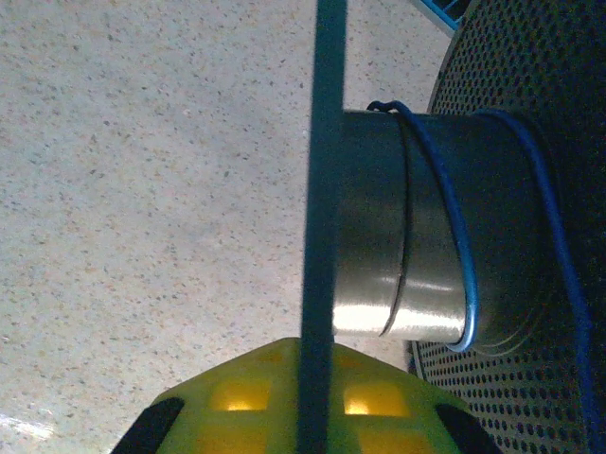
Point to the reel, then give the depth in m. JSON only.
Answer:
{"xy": [417, 236], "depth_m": 0.117}

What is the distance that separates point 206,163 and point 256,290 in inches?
4.58

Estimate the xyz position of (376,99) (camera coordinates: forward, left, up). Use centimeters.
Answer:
(35.3, -7.1, 12.2)

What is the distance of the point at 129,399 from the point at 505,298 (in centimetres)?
29.0

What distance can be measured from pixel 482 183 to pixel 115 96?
280mm

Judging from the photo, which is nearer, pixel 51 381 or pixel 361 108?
pixel 51 381

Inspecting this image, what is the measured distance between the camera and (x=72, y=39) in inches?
10.94

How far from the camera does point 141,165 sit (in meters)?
0.292

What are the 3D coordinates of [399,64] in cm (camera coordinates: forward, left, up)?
(36.1, -9.5, 15.9)

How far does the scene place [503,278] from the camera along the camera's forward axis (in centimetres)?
11.7

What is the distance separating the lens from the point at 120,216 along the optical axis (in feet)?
0.945

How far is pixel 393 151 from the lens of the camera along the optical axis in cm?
12.0

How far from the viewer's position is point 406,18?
36.4cm

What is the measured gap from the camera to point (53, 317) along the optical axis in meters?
0.275

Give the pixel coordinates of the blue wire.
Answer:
[469,273]

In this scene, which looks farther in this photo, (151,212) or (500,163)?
(151,212)

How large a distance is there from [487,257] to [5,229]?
31.3 cm

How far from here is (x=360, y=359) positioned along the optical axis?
3.10 inches

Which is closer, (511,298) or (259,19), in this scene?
(511,298)
